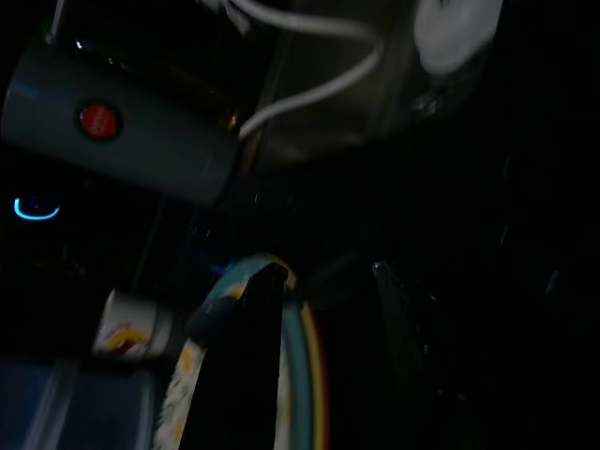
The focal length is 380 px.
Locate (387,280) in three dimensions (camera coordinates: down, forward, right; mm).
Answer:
(15, 96, 21)

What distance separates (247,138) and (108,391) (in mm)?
366

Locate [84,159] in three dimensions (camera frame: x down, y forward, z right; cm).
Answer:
(-7.6, 47.2, -27.1)

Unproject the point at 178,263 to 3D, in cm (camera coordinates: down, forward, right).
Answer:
(6.3, 55.6, -18.1)

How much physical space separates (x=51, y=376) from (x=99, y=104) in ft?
1.014

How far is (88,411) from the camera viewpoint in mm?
420

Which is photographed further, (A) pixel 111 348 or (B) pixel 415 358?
(A) pixel 111 348

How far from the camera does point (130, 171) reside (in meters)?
0.494

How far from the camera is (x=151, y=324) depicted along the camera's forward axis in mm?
499

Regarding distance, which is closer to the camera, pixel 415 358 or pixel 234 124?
pixel 415 358

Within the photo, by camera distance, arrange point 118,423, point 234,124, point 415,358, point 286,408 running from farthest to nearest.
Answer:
point 234,124 > point 118,423 > point 286,408 > point 415,358

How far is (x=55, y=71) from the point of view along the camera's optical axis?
428 mm

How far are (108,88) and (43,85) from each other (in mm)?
65

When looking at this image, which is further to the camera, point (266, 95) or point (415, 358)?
point (266, 95)

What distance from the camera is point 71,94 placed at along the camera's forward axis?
17.11 inches

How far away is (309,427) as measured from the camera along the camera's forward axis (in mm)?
166

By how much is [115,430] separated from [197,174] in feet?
1.031

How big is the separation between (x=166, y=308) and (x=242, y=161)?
0.739 ft

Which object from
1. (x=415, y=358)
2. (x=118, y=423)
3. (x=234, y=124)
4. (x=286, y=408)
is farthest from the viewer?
(x=234, y=124)

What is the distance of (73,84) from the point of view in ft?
1.430

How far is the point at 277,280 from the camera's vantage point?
0.330ft

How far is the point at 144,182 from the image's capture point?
51.3 centimetres

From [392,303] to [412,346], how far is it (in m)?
0.016
